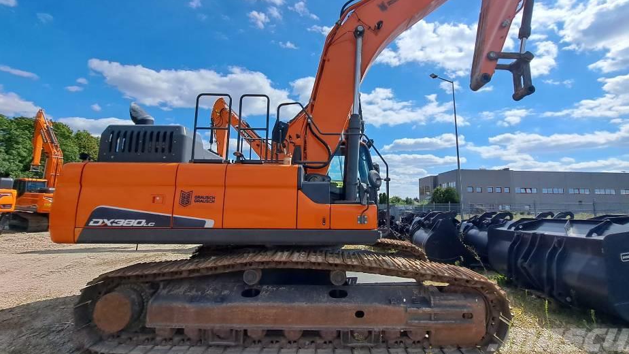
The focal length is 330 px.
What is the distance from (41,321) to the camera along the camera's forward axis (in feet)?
16.1

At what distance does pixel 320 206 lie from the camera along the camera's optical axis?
3.81 meters

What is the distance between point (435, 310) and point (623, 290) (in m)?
2.49

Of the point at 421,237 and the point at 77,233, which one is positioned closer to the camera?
the point at 77,233

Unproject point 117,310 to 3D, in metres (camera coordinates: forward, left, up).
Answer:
(3.78, 2.18, -1.47)

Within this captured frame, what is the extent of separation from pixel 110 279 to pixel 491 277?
6.89 metres

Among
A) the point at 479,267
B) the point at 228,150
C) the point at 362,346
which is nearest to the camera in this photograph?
the point at 362,346

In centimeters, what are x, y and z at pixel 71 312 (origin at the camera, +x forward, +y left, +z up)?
(531, 375, -209)

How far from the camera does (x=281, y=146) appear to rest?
4.61 metres

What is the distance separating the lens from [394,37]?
17.3 ft

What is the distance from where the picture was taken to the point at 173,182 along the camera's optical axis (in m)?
3.82

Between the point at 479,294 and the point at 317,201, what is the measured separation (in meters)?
2.08

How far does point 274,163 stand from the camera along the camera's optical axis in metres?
4.25

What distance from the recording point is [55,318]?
4.99m

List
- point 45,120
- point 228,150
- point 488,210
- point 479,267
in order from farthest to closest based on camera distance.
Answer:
point 488,210 → point 45,120 → point 479,267 → point 228,150

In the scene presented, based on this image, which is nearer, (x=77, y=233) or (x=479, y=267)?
(x=77, y=233)

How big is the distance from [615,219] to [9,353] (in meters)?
8.66

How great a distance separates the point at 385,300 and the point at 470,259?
4996mm

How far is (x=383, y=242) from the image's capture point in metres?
5.56

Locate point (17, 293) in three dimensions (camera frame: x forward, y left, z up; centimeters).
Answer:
(641, 552, -215)

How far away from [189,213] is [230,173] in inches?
24.7

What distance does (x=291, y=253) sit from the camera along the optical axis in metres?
3.82
